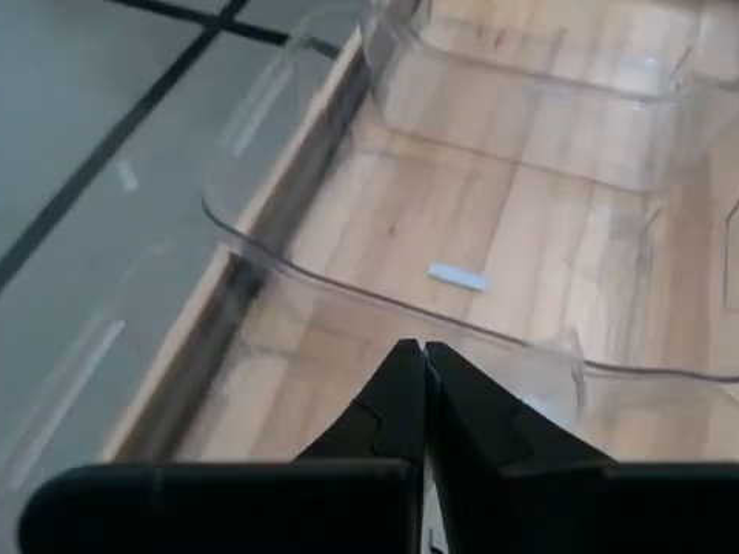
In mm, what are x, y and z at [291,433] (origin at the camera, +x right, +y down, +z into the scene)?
(-43, 87, 277)

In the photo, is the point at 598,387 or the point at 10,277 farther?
the point at 10,277

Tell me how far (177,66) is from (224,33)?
214 millimetres

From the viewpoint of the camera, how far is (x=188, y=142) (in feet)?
4.99

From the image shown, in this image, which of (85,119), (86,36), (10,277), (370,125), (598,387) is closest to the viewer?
(598,387)

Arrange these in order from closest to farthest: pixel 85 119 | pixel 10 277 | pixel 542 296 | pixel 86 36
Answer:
pixel 542 296 → pixel 10 277 → pixel 85 119 → pixel 86 36

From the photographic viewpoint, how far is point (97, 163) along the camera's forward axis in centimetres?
148.7

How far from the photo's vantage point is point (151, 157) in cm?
149.4

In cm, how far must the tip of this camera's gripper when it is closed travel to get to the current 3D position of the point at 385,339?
19.4

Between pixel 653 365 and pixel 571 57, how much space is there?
272mm

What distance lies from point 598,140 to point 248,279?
0.908 feet

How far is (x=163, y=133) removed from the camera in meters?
1.54

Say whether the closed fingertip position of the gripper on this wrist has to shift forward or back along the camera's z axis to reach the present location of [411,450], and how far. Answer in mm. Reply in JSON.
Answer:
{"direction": "back", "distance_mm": 47}

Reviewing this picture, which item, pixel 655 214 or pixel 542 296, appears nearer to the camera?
pixel 542 296

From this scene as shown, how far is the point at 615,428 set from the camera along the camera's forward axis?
27.3 cm

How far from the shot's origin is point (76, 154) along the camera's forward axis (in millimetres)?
1504

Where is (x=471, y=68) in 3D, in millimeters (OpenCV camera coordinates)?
(86, -174, 415)

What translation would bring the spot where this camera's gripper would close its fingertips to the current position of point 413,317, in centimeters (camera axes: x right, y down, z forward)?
(1.5, 0.5, 19.9)

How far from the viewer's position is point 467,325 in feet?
1.00

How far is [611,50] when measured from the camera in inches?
16.65

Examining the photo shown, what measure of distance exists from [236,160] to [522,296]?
0.19 m

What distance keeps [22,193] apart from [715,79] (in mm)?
1651

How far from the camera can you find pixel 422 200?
351 millimetres

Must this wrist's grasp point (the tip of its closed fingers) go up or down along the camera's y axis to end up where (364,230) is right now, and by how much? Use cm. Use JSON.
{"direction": "up", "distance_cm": 5.2}

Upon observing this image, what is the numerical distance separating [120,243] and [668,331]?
4.480ft

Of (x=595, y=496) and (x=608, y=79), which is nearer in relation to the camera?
(x=595, y=496)

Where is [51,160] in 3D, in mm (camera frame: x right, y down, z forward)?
(-950, -348, 1496)
